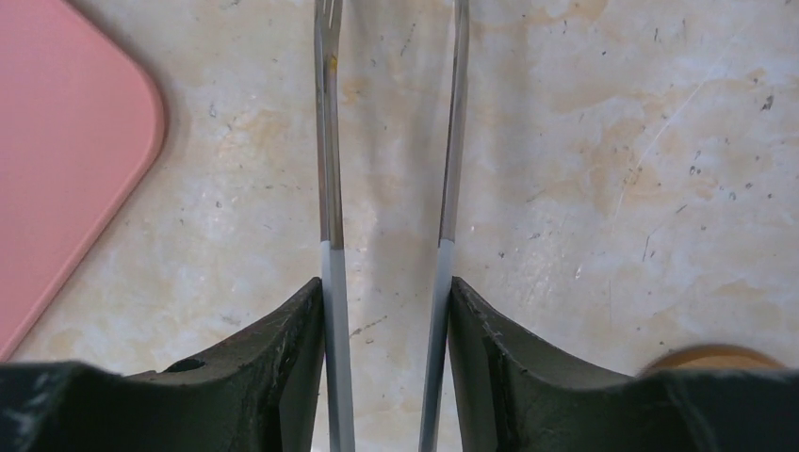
Q: Horizontal alignment with the pink tray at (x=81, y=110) requires moving which way, left or right?
A: Left.
Q: What is the depth gap between the gripper fingertips and the pink tray, along the approach direction only? A rough figure will do.
A: Approximately 4 in.
